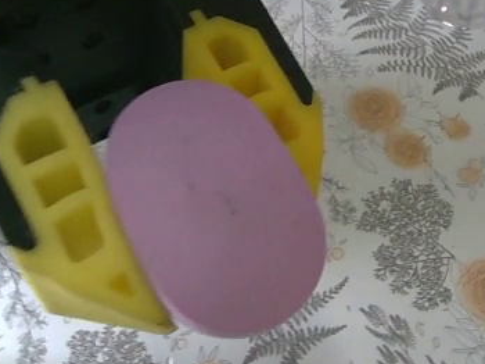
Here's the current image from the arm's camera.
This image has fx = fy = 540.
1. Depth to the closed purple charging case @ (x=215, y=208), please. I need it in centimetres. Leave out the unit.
11.5
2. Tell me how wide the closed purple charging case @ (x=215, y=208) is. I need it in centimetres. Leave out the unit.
4.0
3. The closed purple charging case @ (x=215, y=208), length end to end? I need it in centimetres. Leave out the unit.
5.9
